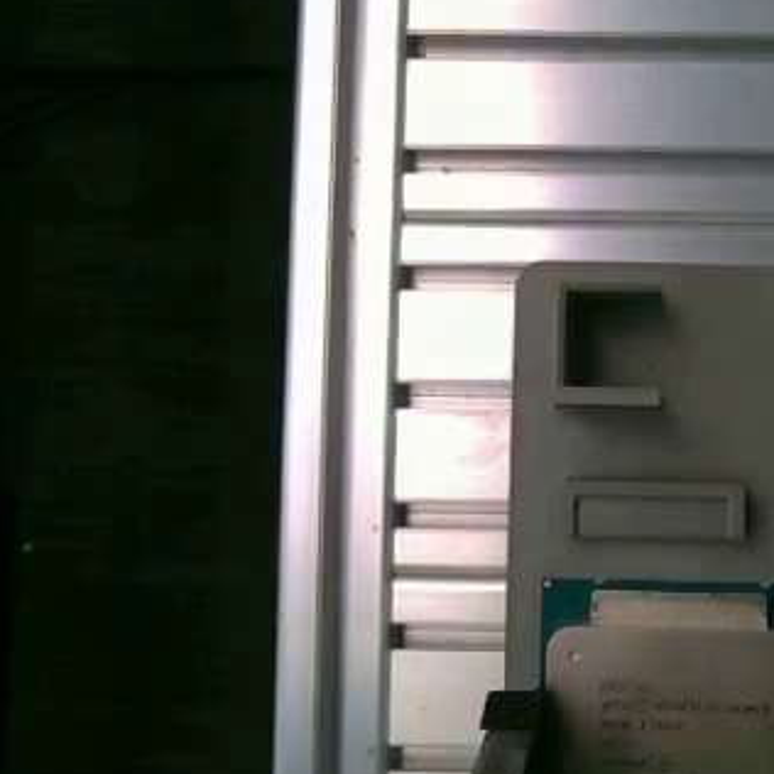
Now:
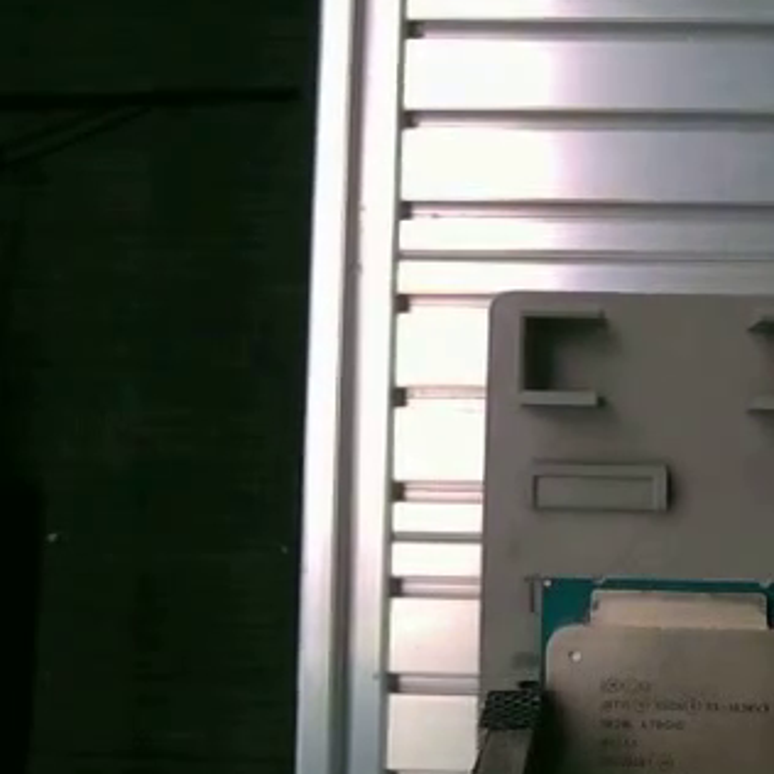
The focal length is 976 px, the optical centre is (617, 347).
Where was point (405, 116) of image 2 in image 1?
[409, 42]
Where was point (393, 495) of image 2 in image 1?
[393, 520]
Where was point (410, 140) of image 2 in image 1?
[415, 73]
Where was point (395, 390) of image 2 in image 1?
[396, 386]
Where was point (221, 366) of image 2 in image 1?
[208, 363]
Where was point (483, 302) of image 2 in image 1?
[509, 276]
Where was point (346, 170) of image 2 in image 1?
[335, 111]
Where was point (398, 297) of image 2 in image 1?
[400, 270]
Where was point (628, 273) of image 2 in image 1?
[691, 239]
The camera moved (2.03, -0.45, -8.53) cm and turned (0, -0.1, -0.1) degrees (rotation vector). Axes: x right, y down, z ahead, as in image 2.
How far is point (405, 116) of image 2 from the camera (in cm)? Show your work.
Same point in image 1: (409, 42)
Lens distortion: small
With the camera's turn undone = (409, 42) rotated by (0, 0.1, 0.1) degrees = (411, 42)
Disparity in y = 42 - 116 = -74 px
Pixels from centre = 42 - 347 = -305 px
Depth = (focal length * move down - pixels from centre * move ahead) / disparity = (976 * (-0.45) - (-305) * (-8.53)) / (-74) = (-439.2 - 2601.65) / (-74) = -3040.85 / (-74) = 41.1 cm
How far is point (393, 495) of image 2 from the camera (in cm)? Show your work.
Same point in image 1: (393, 520)
Lens distortion: small
With the camera's turn undone = (393, 520) rotated by (0, 0.1, 0.1) degrees = (394, 520)
Disparity in y = 520 - 495 = 25 px
Pixels from centre = 520 - 347 = 173 px
Depth = (focal length * move down - pixels from centre * move ahead) / disparity = (976 * (-0.45) - 173 * (-8.53)) / 25 = (-439.2 - (-1475.69)) / 25 = 1036.49 / 25 = 41.5 cm
